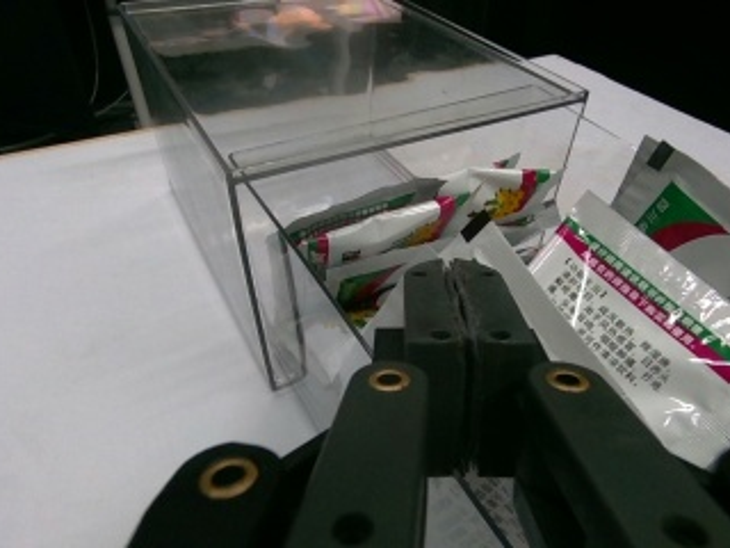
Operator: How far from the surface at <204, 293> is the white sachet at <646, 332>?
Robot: 214 mm
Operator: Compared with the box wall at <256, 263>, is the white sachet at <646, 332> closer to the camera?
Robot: yep
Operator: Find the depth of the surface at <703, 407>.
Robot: 116 mm
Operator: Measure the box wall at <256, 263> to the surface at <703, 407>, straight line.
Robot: 136 mm
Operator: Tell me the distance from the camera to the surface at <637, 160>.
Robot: 172 mm
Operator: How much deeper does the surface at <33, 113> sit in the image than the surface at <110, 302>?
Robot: 1171 mm
